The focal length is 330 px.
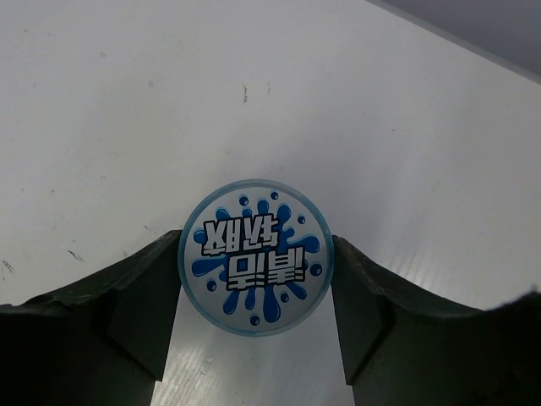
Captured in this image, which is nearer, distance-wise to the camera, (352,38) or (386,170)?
(386,170)

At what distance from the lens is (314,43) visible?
0.246 meters

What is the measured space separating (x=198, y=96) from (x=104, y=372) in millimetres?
189

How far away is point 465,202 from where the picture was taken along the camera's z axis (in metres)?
0.224

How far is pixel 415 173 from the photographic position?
0.743 ft

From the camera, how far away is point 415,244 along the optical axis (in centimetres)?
21.4

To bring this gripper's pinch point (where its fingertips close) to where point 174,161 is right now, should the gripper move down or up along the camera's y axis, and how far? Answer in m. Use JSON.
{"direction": "up", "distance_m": 0.046}

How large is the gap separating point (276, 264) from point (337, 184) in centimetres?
10.2

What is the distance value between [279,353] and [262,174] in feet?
0.358

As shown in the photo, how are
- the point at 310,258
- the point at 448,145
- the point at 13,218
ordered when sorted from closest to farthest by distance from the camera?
the point at 310,258 < the point at 13,218 < the point at 448,145

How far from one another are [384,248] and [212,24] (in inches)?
7.89

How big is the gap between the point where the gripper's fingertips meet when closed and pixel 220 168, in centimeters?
8.2

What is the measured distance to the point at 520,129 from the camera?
24.3cm

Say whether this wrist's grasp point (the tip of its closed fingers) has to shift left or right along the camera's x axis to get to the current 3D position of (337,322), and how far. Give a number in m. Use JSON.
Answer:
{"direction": "right", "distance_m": 0.032}

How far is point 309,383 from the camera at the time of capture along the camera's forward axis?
187 mm

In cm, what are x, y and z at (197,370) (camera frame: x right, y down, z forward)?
(-4.1, 9.2, 18.4)

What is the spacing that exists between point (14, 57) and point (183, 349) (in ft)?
0.733

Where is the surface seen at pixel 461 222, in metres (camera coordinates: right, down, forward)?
(0.128, 0.011, 0.220)

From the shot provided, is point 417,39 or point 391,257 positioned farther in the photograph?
point 417,39

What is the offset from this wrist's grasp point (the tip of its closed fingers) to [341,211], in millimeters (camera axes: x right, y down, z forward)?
(52, -13, 65)

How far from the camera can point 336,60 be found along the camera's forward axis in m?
0.244

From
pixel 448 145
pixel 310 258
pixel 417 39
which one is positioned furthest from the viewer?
pixel 417 39

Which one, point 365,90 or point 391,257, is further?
point 365,90

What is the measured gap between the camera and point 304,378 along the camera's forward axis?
18.8 centimetres

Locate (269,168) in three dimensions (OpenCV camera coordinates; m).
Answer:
(-0.001, -0.024, 0.218)

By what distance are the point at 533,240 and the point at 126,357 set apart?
0.255m

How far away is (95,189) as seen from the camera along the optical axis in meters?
0.205
